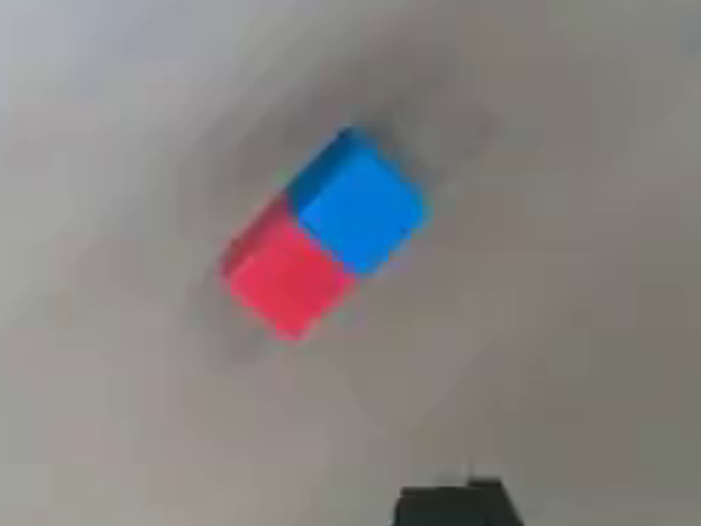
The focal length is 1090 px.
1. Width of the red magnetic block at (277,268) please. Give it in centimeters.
approximately 4.1 centimeters
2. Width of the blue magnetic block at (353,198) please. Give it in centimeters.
approximately 4.3 centimeters
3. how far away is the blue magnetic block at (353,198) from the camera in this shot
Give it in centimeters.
approximately 38.5 centimeters
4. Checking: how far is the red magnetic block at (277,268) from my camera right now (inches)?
approximately 15.4 inches
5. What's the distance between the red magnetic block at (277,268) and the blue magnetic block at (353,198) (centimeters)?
approximately 3.7 centimeters
